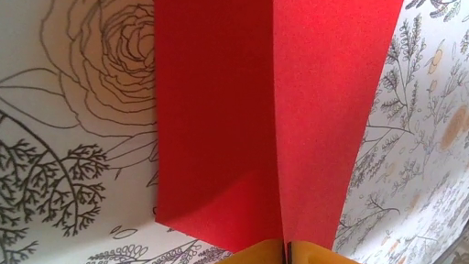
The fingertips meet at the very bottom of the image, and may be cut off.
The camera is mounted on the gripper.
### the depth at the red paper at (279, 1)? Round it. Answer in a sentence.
The red paper appears at a camera distance of 9 centimetres.

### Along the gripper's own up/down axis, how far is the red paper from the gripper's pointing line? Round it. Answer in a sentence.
The up/down offset of the red paper from the tool axis, in the end effector's frame, is 6 centimetres up.

